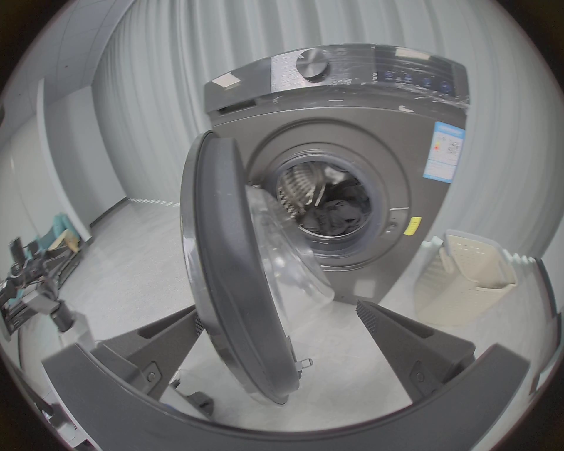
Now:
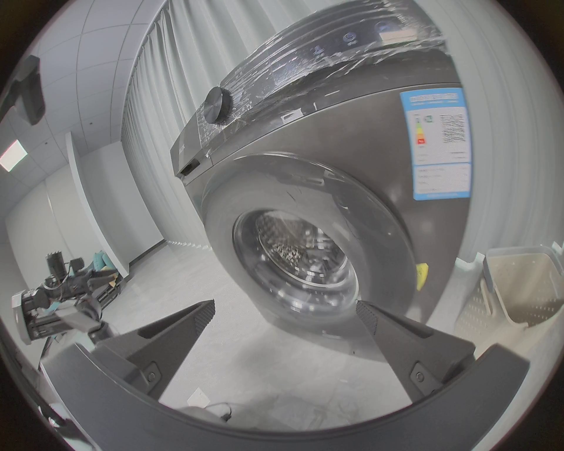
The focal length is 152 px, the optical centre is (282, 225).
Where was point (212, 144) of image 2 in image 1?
[287, 92]
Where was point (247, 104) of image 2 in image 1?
[346, 79]
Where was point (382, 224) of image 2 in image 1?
[401, 186]
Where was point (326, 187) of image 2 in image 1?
[372, 155]
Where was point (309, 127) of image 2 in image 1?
[382, 117]
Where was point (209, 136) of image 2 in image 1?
[289, 86]
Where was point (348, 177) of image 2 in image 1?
[392, 154]
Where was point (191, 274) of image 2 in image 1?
[164, 233]
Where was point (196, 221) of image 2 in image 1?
[171, 176]
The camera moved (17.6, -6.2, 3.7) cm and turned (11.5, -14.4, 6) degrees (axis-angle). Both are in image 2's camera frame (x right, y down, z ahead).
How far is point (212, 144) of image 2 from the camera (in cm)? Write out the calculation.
Same point in image 1: (287, 92)
Lens distortion: too large to triangulate
Depth by eye ≈ 23.6 cm
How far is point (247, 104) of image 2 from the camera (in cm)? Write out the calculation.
Same point in image 1: (346, 79)
Lens distortion: too large to triangulate
Depth by eye ≈ 16.4 cm
